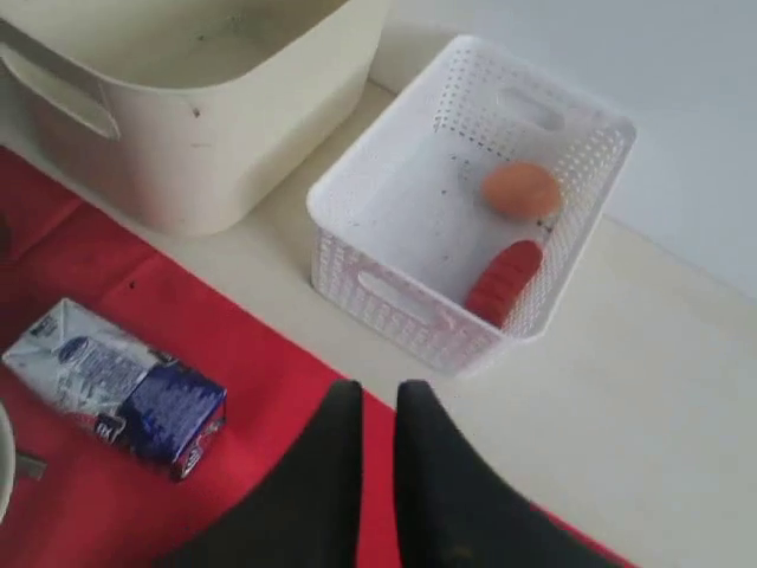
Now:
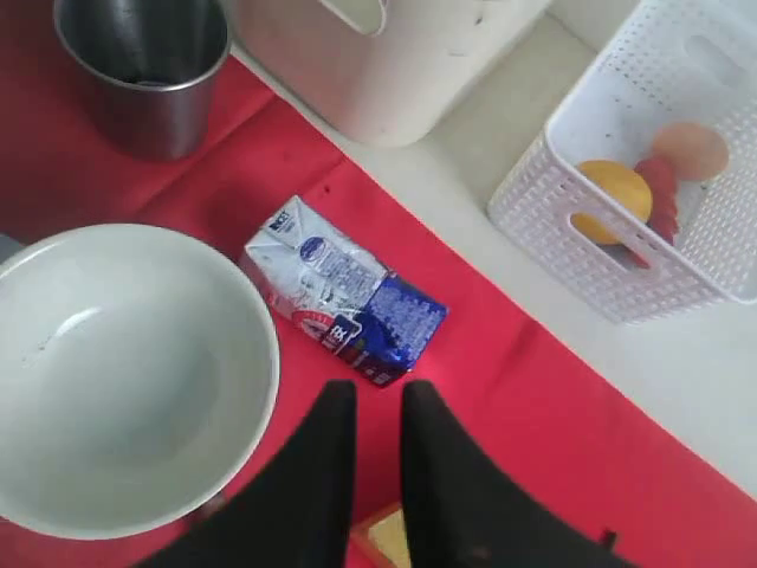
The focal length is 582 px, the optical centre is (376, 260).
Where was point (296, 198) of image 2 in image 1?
[65, 301]
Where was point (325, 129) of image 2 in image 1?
[136, 227]
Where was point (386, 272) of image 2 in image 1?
[157, 362]
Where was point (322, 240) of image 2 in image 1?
[85, 339]
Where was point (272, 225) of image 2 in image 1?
[33, 331]
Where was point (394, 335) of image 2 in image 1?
[157, 427]
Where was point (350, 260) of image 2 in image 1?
[115, 356]
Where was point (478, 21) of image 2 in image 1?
[197, 114]
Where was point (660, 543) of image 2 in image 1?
out of view
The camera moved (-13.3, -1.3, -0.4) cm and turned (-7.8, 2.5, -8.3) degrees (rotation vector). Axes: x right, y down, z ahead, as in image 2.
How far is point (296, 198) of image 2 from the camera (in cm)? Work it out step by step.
In image 1: (65, 301)
Lens distortion: small
Corrected for the turn = (65, 301) rotated by (7.8, -2.5, 8.3) degrees = (33, 173)
Shift in x = 33 - 296 = -263 px
Pixels from centre = 33 - 376 = -343 px
Depth = (focal length * move right - pixels from centre * move ahead) / shift = (582 * (-13.3) - (-343) * (-0.4)) / (-263) = (-7740.6 - 137.2) / (-263) = -7877.8 / (-263) = 30.0 cm
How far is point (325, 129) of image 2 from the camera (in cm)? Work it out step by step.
In image 1: (136, 227)
Lens distortion: small
Corrected for the turn = (136, 227) rotated by (7.8, -2.5, 8.3) degrees = (114, 107)
Shift in x = 114 - 325 = -211 px
Pixels from centre = 114 - 376 = -262 px
Depth = (focal length * move right - pixels from centre * move ahead) / shift = (582 * (-13.3) - (-262) * (-0.4)) / (-211) = (-7740.6 - 104.8) / (-211) = -7845.4 / (-211) = 37.2 cm
